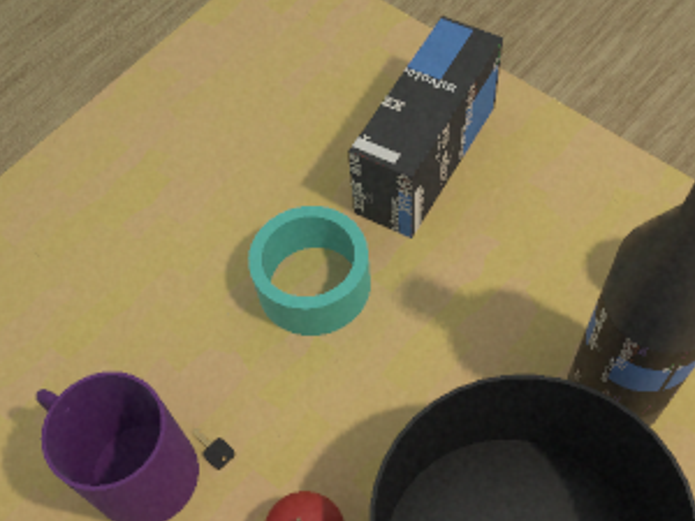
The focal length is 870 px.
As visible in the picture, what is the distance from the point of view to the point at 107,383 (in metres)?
0.612

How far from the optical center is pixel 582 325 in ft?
2.328

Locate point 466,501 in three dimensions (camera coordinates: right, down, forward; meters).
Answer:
(0.090, 0.180, 0.635)

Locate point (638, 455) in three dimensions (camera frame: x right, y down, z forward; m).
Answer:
(0.194, 0.130, 0.569)

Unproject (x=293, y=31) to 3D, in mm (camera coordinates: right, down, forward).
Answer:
(-55, -229, 903)

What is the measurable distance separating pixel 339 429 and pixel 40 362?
0.263m

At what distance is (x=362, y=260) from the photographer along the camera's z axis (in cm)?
70.0

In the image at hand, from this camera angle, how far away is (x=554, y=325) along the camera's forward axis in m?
0.711

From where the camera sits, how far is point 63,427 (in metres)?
0.608

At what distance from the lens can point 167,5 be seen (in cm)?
204.5

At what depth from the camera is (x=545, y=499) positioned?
2.073ft

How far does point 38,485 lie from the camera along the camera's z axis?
66.8cm

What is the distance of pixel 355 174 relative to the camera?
2.393 ft
